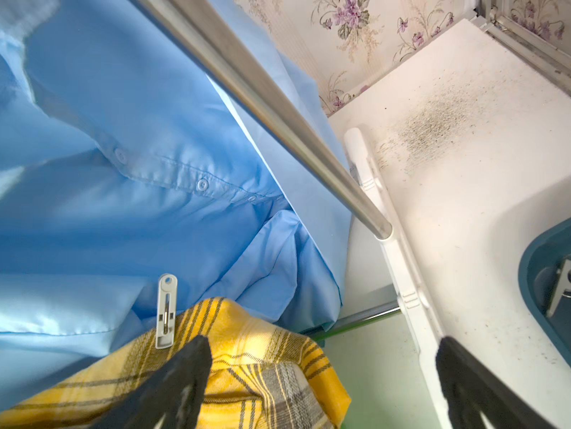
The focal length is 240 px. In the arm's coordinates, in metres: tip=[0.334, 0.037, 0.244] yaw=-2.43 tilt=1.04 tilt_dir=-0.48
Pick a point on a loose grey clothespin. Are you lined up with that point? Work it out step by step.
Loose grey clothespin: pixel (568, 293)
Where the gripper would land if it went straight down: (420, 347)
Gap right in the image ≈ 0.133 m
Gap up in the image ≈ 0.044 m
Image right, in the arm's axes = (cos(yaw), sin(yaw)) = (cos(-2.43), sin(-2.43)) = (-0.757, -0.653)
Image up, in the arm's axes = (-sin(yaw), cos(yaw)) = (0.653, -0.757)
Move = gap right · image right + gap up · image up = 0.133 · (-0.757, -0.653) + 0.044 · (0.653, -0.757) = (-0.072, -0.120) m
Goal = tip + move = (0.334, 0.037) + (-0.072, -0.120) = (0.262, -0.083) m
Length of the move = √((-0.072)² + (-0.120)²) = 0.140 m
Lined up (within 0.02 m)? 0.140 ≥ 0.02, so no
